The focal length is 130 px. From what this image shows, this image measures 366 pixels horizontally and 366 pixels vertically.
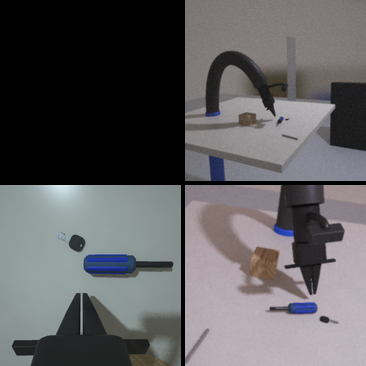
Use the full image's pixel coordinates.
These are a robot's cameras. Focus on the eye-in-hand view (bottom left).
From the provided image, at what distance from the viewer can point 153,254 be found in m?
0.164

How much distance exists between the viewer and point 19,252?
0.186m

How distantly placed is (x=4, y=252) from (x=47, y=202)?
9.6cm

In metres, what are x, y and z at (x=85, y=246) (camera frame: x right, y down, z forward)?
(-0.007, -0.038, 0.172)

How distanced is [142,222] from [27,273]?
16.8 centimetres

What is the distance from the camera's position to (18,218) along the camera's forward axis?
176 millimetres

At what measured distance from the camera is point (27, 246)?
183 millimetres

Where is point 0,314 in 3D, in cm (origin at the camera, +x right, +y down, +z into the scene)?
(-15.6, 6.7, 21.6)

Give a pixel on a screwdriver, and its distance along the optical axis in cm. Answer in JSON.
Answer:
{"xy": [118, 264], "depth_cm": 15.0}

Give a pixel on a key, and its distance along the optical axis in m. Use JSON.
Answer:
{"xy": [72, 241], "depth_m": 0.170}

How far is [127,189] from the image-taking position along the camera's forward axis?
15.3 centimetres

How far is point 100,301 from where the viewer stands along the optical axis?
0.186 metres

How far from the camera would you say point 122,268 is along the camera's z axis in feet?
0.491

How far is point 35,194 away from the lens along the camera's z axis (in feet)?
0.545
